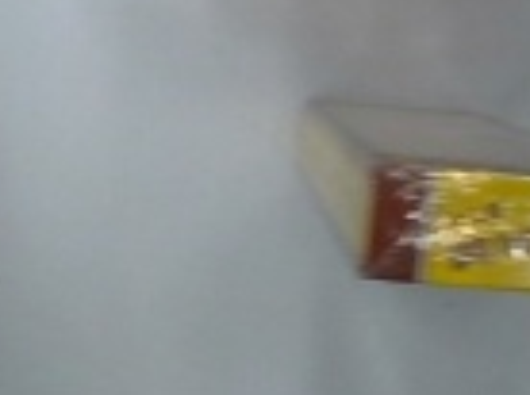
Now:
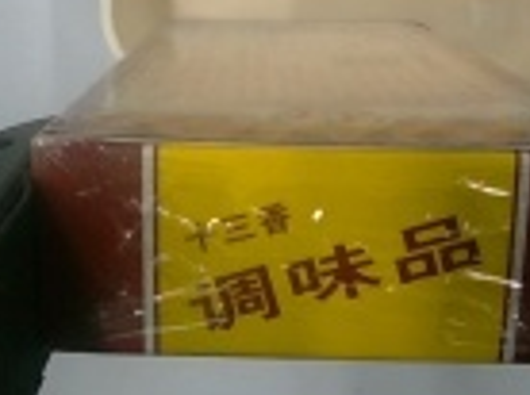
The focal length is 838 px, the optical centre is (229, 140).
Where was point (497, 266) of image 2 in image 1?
moved
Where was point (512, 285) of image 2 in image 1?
moved
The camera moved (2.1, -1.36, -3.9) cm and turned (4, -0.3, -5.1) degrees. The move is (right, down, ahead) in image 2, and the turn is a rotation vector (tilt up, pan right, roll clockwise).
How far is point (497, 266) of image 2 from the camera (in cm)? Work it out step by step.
Same point in image 1: it moved, so can't triangulate
Estimated depth ≈ 7.6 cm
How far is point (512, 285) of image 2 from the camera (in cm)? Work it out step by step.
Same point in image 1: it moved, so can't triangulate
Estimated depth ≈ 7.6 cm
